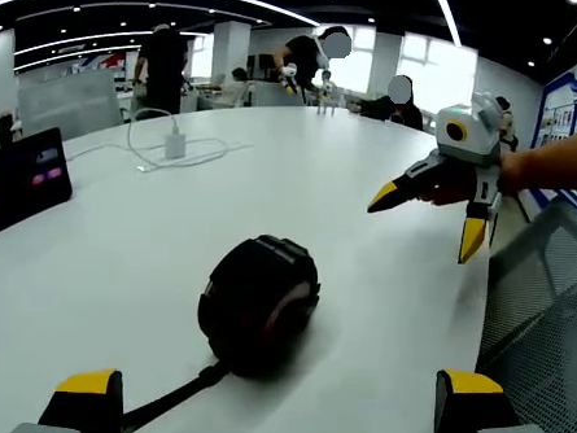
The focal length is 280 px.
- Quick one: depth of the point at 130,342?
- 17.5 cm
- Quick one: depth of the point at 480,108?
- 23.3 cm
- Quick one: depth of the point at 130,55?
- 513.3 cm
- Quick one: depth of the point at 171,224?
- 32.8 cm
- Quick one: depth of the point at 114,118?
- 95.5 cm
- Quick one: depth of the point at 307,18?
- 526.4 cm
